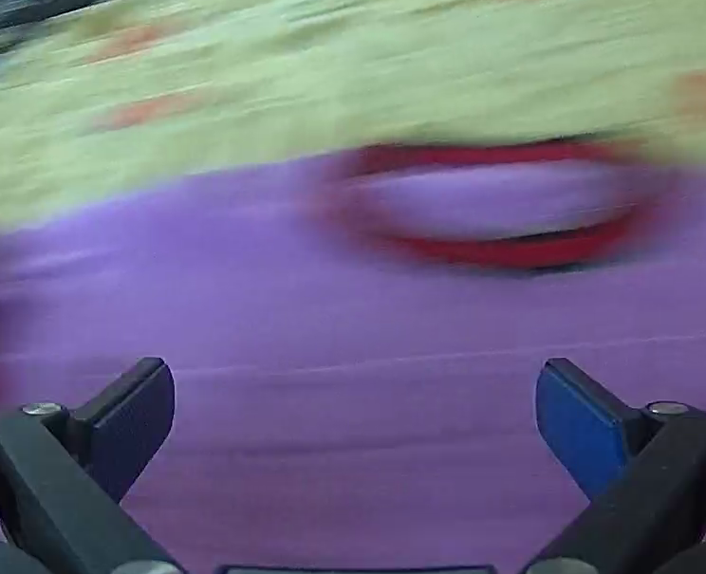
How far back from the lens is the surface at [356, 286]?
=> 313 millimeters
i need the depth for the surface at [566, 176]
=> 336 millimeters
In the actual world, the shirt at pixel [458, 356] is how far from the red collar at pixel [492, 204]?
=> 99 millimeters
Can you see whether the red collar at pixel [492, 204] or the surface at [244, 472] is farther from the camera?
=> the red collar at pixel [492, 204]
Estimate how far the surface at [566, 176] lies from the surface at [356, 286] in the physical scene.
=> 118 millimeters
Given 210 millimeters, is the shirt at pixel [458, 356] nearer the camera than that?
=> nope
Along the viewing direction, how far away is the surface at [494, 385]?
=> 251 millimeters
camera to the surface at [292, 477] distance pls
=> 240 millimeters
